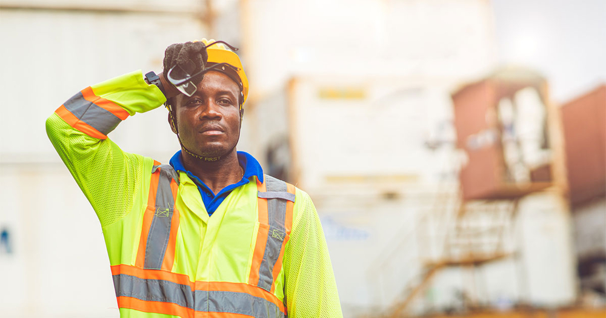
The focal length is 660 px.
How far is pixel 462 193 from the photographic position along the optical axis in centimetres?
1700

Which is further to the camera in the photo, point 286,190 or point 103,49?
point 103,49

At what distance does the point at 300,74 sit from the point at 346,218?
395cm

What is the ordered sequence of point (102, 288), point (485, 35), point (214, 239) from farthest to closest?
1. point (485, 35)
2. point (102, 288)
3. point (214, 239)

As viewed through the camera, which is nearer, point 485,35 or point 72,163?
point 72,163

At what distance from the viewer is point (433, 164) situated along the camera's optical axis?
1789 cm

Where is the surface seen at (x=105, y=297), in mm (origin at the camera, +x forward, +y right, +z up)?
(15516, -4629, -3232)

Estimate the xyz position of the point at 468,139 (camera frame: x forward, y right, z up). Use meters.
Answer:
(16.44, 4.11, 0.50)

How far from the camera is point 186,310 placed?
204cm

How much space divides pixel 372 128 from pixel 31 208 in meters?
8.77

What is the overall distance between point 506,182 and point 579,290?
5.91 meters

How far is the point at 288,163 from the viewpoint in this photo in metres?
17.3

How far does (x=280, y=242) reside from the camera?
2211 mm

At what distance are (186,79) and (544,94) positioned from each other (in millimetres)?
15659

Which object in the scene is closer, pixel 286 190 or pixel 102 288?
pixel 286 190

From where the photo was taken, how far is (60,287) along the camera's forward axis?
15297mm

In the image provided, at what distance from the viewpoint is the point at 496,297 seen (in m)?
17.9

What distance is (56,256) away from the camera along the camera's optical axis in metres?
15.4

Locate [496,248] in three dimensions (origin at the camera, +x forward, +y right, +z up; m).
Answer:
(17.14, 5.00, -2.32)

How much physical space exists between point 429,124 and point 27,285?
10.9m

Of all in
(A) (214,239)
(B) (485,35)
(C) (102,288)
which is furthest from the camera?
(B) (485,35)

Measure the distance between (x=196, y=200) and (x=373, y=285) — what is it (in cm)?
1549

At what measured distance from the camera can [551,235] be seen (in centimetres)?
1880
